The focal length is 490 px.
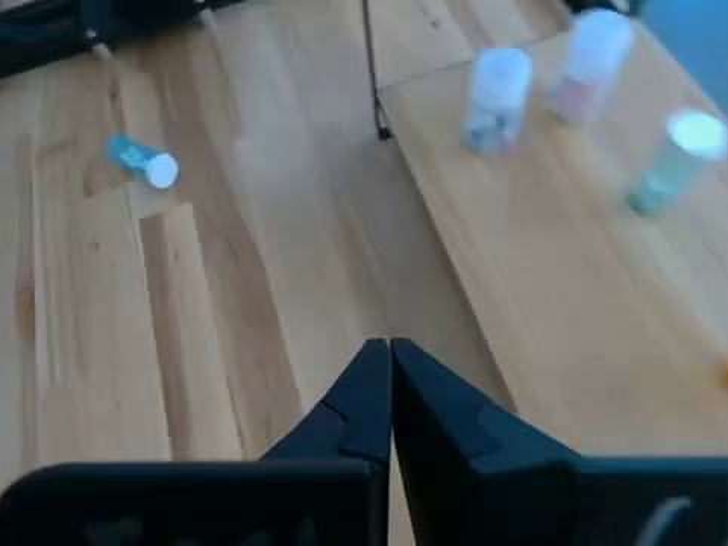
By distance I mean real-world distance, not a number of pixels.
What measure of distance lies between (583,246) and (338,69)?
0.873 feet

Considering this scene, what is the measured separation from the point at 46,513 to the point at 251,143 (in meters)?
0.40

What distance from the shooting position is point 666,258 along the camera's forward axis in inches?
11.26

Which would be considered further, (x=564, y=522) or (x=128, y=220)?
(x=128, y=220)

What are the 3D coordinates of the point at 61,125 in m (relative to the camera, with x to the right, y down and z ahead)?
(-0.278, -0.136, 0.437)

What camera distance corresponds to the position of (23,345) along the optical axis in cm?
34.7

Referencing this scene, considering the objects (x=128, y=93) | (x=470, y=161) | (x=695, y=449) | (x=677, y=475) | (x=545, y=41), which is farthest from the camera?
(x=128, y=93)

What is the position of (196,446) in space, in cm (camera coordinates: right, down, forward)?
(-10.7, 11.0, 30.7)

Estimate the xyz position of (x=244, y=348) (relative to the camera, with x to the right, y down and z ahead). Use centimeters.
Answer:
(-8.2, 5.1, 33.3)

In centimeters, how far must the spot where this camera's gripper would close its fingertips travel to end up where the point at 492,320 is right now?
18.2

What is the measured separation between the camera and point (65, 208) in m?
0.40

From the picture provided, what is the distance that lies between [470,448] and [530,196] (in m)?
0.28

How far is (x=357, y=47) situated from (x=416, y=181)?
0.635 feet

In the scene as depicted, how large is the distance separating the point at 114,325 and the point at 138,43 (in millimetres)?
298

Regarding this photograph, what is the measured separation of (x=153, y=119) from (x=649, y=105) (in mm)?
392

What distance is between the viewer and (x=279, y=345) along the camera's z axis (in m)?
0.33

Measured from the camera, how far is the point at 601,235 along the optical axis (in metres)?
0.30

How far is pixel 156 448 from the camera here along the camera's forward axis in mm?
308

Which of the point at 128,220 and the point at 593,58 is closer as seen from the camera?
the point at 593,58

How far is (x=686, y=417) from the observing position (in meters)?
0.25

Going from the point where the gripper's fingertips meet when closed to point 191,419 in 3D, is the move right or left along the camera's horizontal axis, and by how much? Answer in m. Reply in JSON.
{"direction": "left", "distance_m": 0.119}

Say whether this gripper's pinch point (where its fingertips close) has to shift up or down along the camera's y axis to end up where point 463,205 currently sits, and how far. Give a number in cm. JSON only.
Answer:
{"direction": "up", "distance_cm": 6.1}

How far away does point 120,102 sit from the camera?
44.2 centimetres

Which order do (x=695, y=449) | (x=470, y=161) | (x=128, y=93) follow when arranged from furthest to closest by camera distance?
(x=128, y=93)
(x=470, y=161)
(x=695, y=449)

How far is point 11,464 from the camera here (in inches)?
12.23

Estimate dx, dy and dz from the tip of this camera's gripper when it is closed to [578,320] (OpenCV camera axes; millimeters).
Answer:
(112, 8, 166)

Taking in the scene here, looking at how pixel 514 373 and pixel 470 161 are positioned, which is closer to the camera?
pixel 514 373
